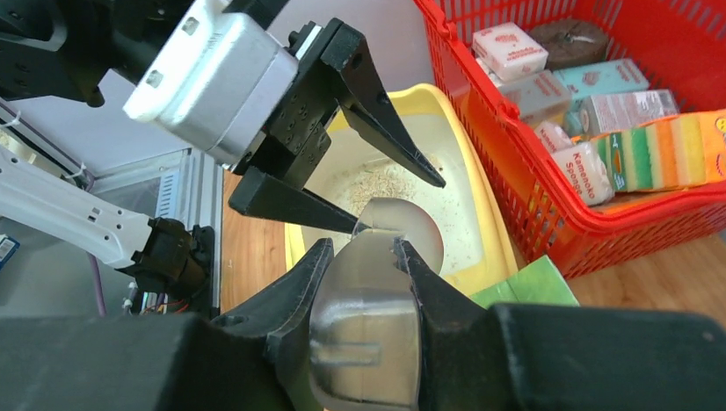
In this photo, does pixel (79, 255) lie less than 110 cm from the point the shot was taken from? Write 1 for yes and 0 for no.
Answer: 1
Does the gap between the lens and pixel (597, 122) exceed 120 cm? Write 1 for yes and 0 for no.
Answer: 0
Give me the range from the camera to pixel (384, 68). Use centimetres.
Answer: 69.5 cm
What's the depth to pixel (358, 207) in centimetres?
Answer: 62.6 cm
Estimate how far from the lens pixel (143, 240) is. Use centimetres.
Answer: 46.9 cm
Which one is deeper in the image, pixel (206, 267) or pixel (387, 270)?
Answer: Pixel (206, 267)
